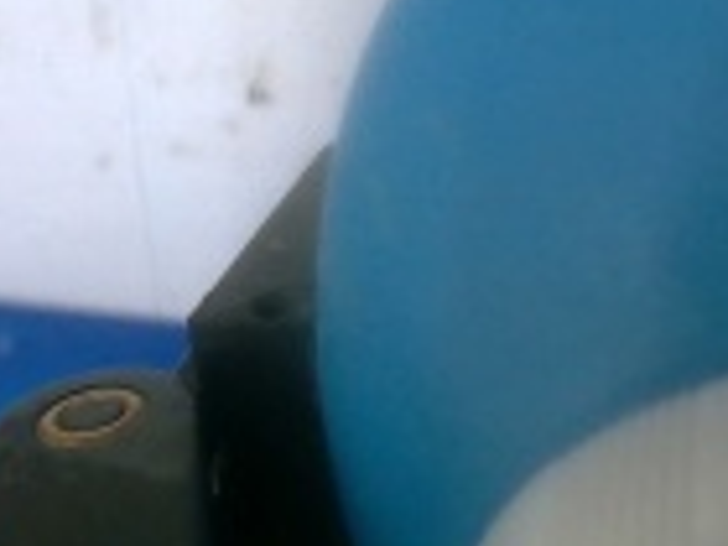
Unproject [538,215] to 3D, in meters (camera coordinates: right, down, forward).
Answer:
(0.011, -0.003, 0.069)

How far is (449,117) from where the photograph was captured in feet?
0.240

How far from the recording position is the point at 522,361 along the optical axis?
2.71 inches

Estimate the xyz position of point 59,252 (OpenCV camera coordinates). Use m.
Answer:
(-0.094, -0.008, 0.399)

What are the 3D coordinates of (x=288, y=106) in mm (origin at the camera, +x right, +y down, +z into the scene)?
(-21, -50, 349)

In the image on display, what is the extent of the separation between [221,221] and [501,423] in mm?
310

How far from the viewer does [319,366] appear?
8.3 centimetres

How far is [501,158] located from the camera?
0.233 feet

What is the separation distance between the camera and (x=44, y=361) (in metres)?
0.379

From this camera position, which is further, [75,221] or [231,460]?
[75,221]

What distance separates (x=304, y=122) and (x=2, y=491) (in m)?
0.282

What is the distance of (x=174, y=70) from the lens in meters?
0.355

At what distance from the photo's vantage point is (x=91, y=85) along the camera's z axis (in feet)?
1.203

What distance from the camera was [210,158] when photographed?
1.198ft

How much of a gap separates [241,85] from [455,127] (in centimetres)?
28.4

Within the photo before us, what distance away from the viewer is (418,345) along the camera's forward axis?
0.074 m
